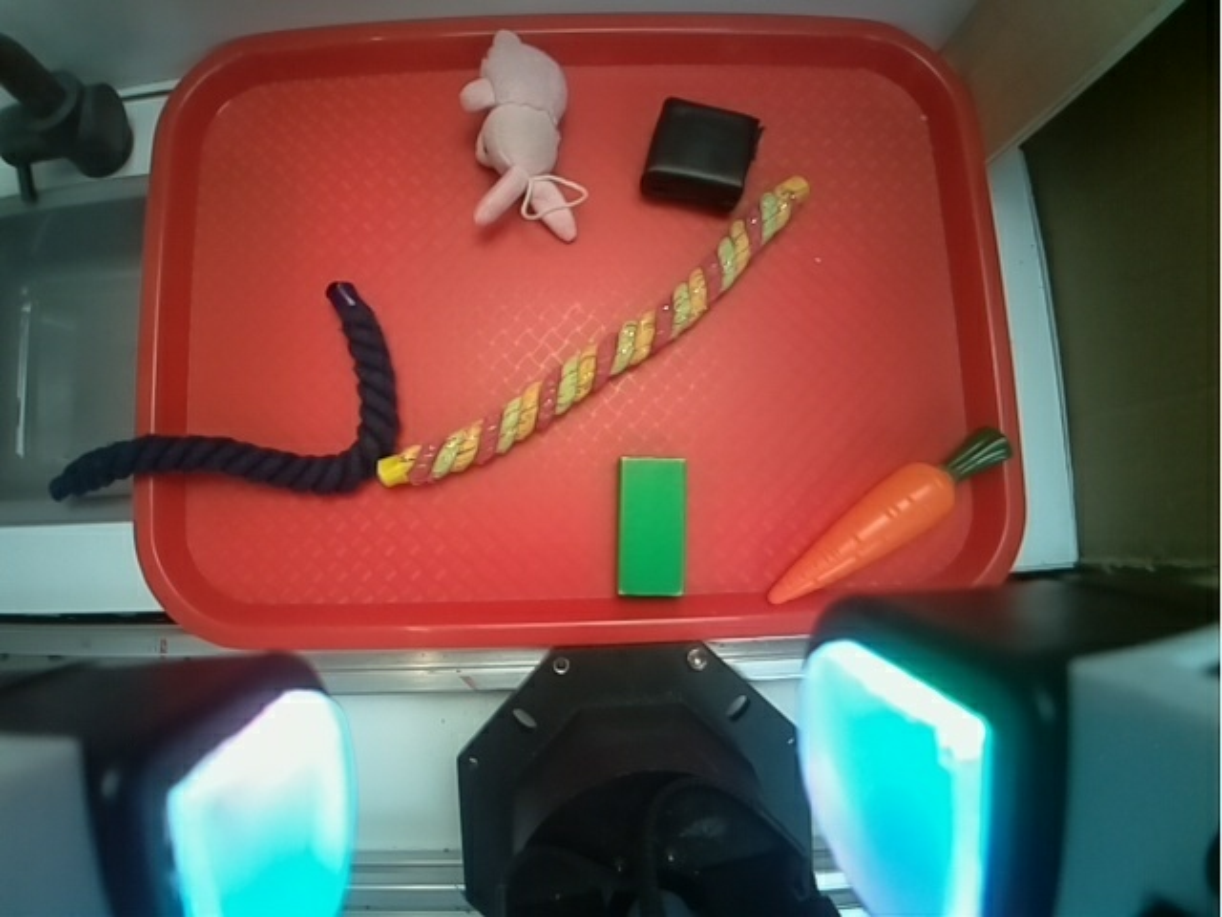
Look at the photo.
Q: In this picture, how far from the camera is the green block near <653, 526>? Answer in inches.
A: 11.0 in
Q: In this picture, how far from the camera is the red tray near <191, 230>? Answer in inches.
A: 11.9 in
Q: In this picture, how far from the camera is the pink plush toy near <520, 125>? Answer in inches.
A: 11.4 in
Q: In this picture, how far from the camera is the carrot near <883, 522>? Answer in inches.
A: 10.6 in
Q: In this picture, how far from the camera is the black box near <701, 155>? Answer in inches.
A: 11.3 in
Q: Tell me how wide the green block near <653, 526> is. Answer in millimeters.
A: 30 mm
